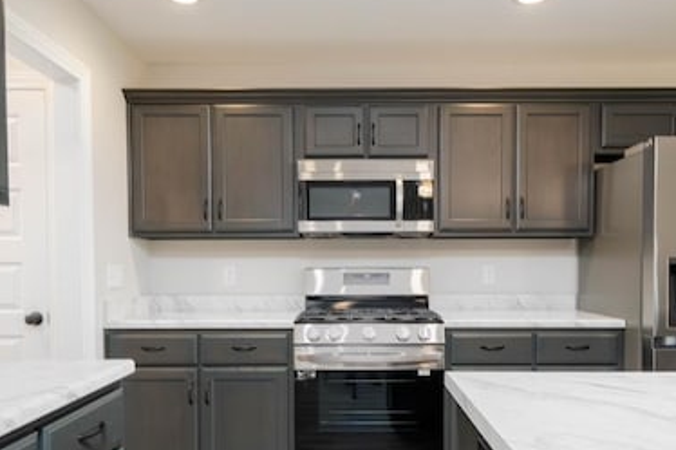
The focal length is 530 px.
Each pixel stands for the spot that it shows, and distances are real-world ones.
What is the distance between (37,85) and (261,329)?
1.71 meters

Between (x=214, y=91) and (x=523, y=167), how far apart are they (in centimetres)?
182

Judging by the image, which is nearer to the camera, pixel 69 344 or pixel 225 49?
pixel 69 344

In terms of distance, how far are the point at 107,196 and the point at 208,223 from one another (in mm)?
544

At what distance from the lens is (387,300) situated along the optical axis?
3.21 meters

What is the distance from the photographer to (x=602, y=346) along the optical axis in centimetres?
265

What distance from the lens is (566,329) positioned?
268 cm

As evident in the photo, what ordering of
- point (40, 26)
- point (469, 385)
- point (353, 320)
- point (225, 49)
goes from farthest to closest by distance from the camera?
point (225, 49) > point (353, 320) > point (40, 26) > point (469, 385)

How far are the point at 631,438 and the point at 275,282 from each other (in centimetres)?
269

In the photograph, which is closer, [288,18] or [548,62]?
[288,18]

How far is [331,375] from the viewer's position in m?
2.67

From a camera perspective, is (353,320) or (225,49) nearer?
(353,320)

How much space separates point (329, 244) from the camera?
11.0 feet

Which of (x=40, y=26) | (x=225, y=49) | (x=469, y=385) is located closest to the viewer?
(x=469, y=385)

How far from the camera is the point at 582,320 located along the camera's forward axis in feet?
8.91

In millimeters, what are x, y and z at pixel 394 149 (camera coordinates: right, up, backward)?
(333, 423, -3059)

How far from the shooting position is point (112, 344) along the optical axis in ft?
8.85

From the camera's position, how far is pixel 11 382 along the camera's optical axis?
128 cm

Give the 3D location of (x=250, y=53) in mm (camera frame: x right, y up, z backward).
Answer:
(-517, 1011, -3281)

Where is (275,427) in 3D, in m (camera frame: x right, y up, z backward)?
(-0.32, -1.06, -2.68)

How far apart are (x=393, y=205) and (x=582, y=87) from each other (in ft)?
4.39

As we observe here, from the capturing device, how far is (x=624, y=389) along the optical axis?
1.14 metres

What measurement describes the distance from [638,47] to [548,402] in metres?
2.80
